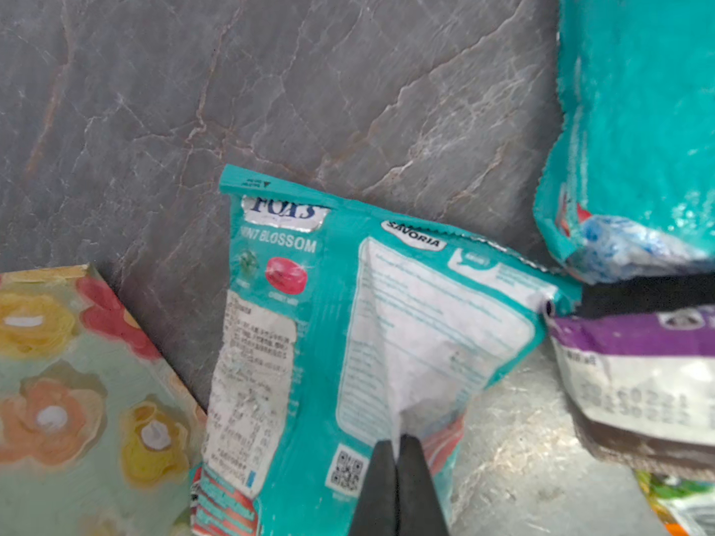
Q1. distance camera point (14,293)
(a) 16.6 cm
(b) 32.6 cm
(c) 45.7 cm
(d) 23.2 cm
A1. a

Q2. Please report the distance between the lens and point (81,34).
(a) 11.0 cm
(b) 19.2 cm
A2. b

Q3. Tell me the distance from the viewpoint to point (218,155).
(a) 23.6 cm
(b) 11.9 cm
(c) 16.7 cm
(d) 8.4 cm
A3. c

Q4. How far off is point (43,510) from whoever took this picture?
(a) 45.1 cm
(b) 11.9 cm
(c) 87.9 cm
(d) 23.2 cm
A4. b

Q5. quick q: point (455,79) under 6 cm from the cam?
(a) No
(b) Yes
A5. a

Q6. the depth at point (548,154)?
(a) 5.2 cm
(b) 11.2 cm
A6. b

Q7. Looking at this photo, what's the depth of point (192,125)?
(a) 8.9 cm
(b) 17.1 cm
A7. b

